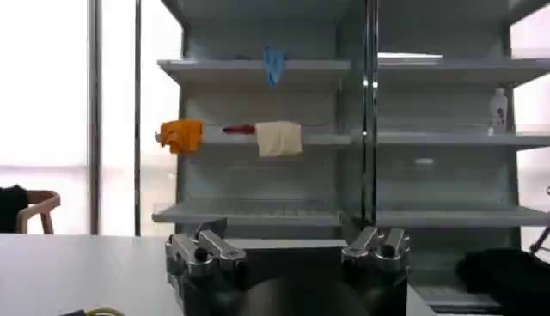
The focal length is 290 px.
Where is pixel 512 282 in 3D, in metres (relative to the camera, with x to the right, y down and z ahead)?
(0.925, 0.468, 1.113)

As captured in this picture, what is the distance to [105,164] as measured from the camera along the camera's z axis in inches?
75.96

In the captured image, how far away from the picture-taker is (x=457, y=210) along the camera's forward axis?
1.454 metres

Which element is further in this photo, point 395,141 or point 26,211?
point 26,211

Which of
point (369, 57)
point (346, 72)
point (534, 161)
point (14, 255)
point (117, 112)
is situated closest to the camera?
point (14, 255)

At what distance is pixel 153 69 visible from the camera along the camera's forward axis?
1.862 metres

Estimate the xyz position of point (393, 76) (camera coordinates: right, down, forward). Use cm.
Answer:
(54.1, -40.8, 133.6)

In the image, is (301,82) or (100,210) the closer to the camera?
(301,82)

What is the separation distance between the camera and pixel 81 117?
6.387ft

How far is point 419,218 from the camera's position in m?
1.258

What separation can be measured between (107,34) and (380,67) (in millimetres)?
1797

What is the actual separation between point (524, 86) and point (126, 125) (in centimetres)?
233.9

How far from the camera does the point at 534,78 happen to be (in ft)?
4.394

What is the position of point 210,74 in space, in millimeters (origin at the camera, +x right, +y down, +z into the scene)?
(-330, -436, 1390)

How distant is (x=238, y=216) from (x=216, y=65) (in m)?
0.696

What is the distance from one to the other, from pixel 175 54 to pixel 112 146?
756 millimetres

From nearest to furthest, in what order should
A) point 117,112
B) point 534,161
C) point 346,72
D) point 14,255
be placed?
point 14,255 < point 346,72 < point 534,161 < point 117,112

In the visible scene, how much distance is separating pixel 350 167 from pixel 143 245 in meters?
0.982

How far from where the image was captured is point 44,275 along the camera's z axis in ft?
1.660

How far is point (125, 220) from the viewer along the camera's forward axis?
75.88 inches

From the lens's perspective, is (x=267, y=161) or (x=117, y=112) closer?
(x=267, y=161)

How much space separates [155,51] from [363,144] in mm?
1509

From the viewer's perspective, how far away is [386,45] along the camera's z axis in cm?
142.2
